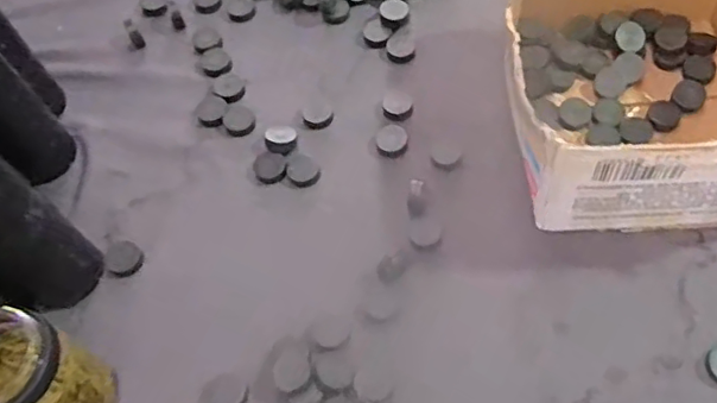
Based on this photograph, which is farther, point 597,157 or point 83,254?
point 83,254

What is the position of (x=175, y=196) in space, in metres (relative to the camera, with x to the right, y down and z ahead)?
(-0.183, -0.006, 0.682)

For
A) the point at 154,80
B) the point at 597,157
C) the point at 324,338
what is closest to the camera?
the point at 597,157

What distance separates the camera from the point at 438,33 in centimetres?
75.0

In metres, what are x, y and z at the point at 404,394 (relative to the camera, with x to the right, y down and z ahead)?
(0.040, 0.159, 0.556)

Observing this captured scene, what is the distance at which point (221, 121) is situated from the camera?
713 mm

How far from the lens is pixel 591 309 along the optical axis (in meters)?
0.589

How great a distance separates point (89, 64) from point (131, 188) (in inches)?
6.97

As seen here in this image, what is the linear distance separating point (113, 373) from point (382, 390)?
0.237 m

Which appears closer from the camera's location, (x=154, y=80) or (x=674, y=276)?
(x=674, y=276)

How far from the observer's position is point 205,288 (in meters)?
0.640

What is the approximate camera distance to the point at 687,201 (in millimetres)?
562

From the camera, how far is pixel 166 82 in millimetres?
752

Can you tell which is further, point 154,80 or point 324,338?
point 154,80

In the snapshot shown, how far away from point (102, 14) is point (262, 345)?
0.465m

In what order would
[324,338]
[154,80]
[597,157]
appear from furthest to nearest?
[154,80], [324,338], [597,157]

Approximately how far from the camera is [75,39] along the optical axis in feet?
2.571

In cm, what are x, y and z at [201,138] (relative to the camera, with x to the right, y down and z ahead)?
(-16.5, -6.8, 71.1)

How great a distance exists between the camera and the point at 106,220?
27.32 inches

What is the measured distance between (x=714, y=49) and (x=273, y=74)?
1.581ft

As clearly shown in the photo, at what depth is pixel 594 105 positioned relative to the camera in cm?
67.6

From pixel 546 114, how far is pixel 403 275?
0.224 meters

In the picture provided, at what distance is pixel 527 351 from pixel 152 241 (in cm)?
37.1
